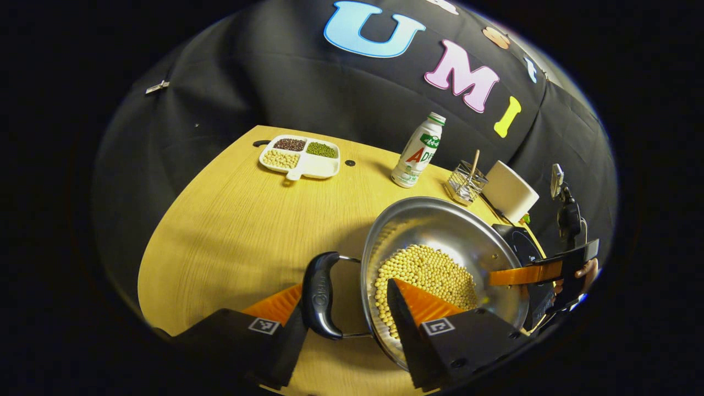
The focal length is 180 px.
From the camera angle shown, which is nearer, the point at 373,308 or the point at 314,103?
the point at 373,308

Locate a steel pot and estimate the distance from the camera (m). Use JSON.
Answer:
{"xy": [439, 226], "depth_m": 0.254}

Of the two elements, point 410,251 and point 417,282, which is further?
point 410,251

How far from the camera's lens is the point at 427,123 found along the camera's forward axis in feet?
1.022

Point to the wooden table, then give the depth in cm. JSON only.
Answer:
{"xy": [231, 231], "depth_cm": 18.8}

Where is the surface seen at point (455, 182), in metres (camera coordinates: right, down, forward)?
(0.302, -0.064, 0.455)

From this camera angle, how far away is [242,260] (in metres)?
0.166

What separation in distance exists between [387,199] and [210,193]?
0.326 meters

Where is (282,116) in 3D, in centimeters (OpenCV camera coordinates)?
(-22.0, -30.3, 46.1)

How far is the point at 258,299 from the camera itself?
139mm

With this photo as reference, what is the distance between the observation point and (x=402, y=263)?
22.6 centimetres

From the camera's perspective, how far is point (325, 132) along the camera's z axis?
54.2 centimetres

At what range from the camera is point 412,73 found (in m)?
0.420

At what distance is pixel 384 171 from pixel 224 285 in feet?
1.388

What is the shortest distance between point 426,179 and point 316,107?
16.64 inches

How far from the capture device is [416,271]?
222 millimetres

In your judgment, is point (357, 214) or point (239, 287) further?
point (357, 214)

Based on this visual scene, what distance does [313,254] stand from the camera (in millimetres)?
208

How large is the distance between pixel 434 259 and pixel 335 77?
59.0cm
